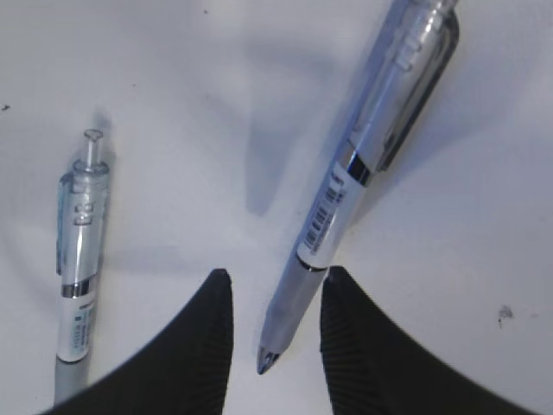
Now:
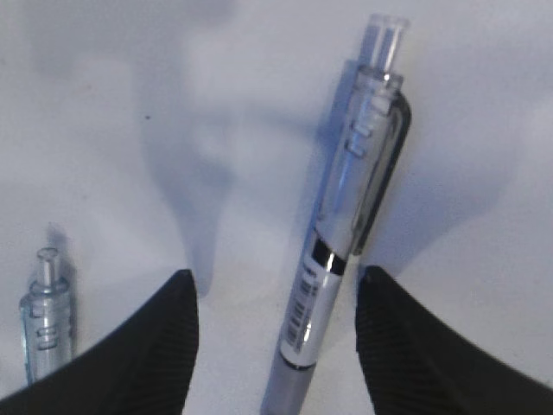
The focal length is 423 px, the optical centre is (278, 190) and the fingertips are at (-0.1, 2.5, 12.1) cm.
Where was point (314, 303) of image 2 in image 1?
[337, 209]
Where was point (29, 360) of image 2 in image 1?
[63, 235]
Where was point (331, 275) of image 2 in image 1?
[357, 184]
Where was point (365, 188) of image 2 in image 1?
[404, 105]
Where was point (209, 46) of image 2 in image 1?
out of view
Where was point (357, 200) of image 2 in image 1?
[394, 114]
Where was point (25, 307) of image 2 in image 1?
[66, 184]
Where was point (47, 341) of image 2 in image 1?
[83, 218]
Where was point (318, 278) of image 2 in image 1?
[344, 186]
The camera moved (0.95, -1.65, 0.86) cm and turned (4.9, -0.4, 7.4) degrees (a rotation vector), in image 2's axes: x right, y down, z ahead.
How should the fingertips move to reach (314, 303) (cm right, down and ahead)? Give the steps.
Match in image 1: (337, 209)
Lens distortion: small
With the camera's turn undone = (337, 209) rotated by (-4.9, 0.4, -7.4) degrees = (345, 237)
Parallax in y = 237 - 303 = -66 px
Pixels from centre = 237 - 190 = 47 px
Depth = (focal length × move down - pixels from centre × move ahead) / parallax = (423 × (-1.65) - 47 × 0.86) / (-66) = (-697.95 - 40.42) / (-66) = -738.37 / (-66) = 11.2 cm
Right of the camera = (x - centre x) × depth / focal length = (314 - 278) × 11.2 / 423 = 1.0 cm
Down from the camera = (y - centre y) × depth / focal length = (303 - 190) × 11.2 / 423 = 3.0 cm
Offset = (right, down, depth) - fingertips = (1.0, 3.0, 11.2) - (-0.1, 2.5, 12.1) = (1.1, 0.5, -0.9) cm
Between the fingers? yes
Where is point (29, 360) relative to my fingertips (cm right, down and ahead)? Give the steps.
Match in image 1: (63, 235)
Lens distortion: small
With the camera's turn undone = (63, 235) rotated by (-4.9, 0.4, -7.4) degrees = (73, 299)
Parallax in y = 299 - 360 = -61 px
Pixels from centre = 299 - 190 = 109 px
Depth = (focal length × move down - pixels from centre × move ahead) / parallax = (423 × (-1.65) - 109 × 0.86) / (-61) = (-697.95 - 93.74) / (-61) = -791.69 / (-61) = 13.0 cm
Right of the camera = (x - centre x) × depth / focal length = (29 - 278) × 13.0 / 423 = -7.7 cm
Down from the camera = (y - centre y) × depth / focal length = (360 - 190) × 13.0 / 423 = 5.2 cm
Offset = (right, down, depth) - fingertips = (-7.7, 5.2, 13.0) - (-0.1, 2.5, 12.1) = (-7.6, 2.7, 0.9) cm
Between the fingers? no
